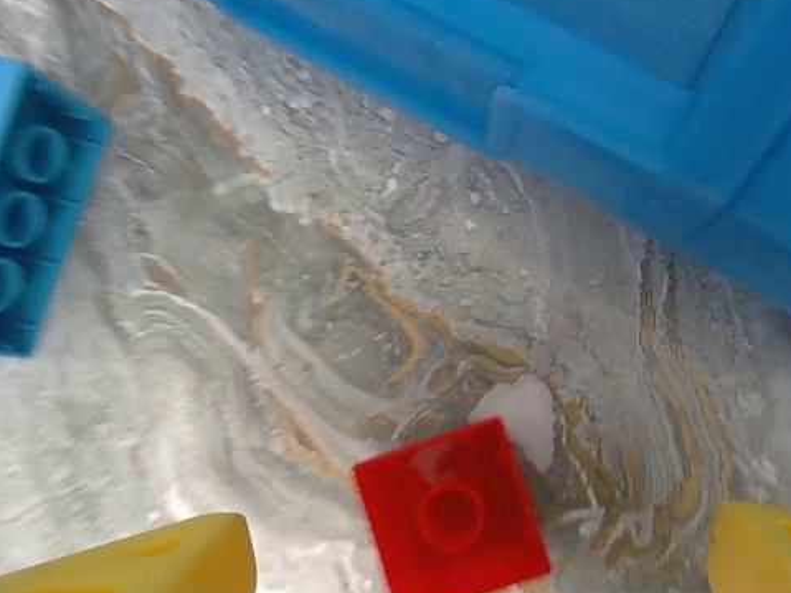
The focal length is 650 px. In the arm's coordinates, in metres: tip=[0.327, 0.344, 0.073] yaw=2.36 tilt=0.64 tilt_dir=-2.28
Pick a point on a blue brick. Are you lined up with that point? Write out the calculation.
Blue brick: pixel (0, 218)
Where the gripper would land if lowered vertically: (488, 506)
Gap right in the picture: about -0.107 m
Gap up in the picture: about 0.063 m
Picture right, in the arm's axes = (cos(yaw), sin(yaw)) = (cos(2.36), sin(2.36)) = (-0.710, 0.704)
Picture up, in the arm's axes = (-sin(yaw), cos(yaw)) = (-0.704, -0.710)
Move = gap right * picture right + gap up * picture up = -0.107 * (-0.710, 0.704) + 0.063 * (-0.704, -0.710) = (0.032, -0.120) m
Goal = tip + move = (0.327, 0.344) + (0.032, -0.120) = (0.359, 0.224) m
Length of the move = sqrt(0.032^2 + (-0.120)^2) = 0.124 m
Lined up (within 0.02 m)? 0.124 >= 0.02, so no
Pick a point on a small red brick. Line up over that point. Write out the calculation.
Small red brick: pixel (453, 517)
Where the gripper would land if lowered vertically: (488, 506)
Gap right in the picture: about -0.008 m
Gap up in the picture: about -0.002 m
Picture right, in the arm's axes = (cos(yaw), sin(yaw)) = (cos(2.36), sin(2.36)) = (-0.710, 0.704)
Picture up, in the arm's axes = (-sin(yaw), cos(yaw)) = (-0.704, -0.710)
Move = gap right * picture right + gap up * picture up = -0.008 * (-0.710, 0.704) + (-0.002) * (-0.704, -0.710) = (0.007, -0.004) m
Goal = tip + move = (0.327, 0.344) + (0.007, -0.004) = (0.334, 0.340) m
Length of the move = sqrt(0.007^2 + (-0.004)^2) = 0.008 m
Lined up already (within 0.02 m)? 0.008 < 0.02, so yes
